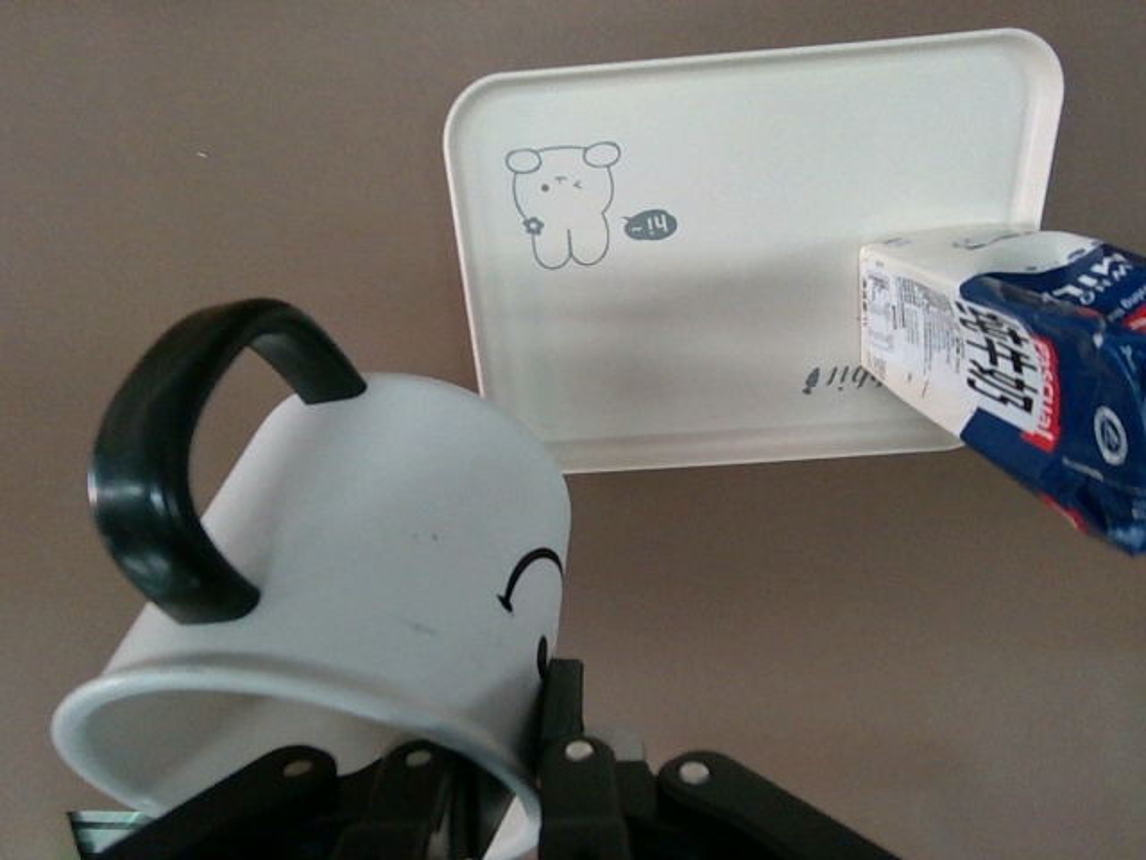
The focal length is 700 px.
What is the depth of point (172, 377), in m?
0.10
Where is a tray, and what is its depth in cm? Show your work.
Location: (667, 215)
Endpoints: (747, 54), (783, 459)
Apparent span = √((783 − 747)² + (459 − 54)²) = 407 px
Physical span ≈ 22.4 cm
Depth = focal length × physical span ÷ apparent span = 700 × 22.4 ÷ 407 = 38.5 cm
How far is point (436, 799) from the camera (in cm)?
10.0
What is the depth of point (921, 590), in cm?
46.2
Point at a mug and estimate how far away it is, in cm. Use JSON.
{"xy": [360, 599], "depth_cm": 12.0}
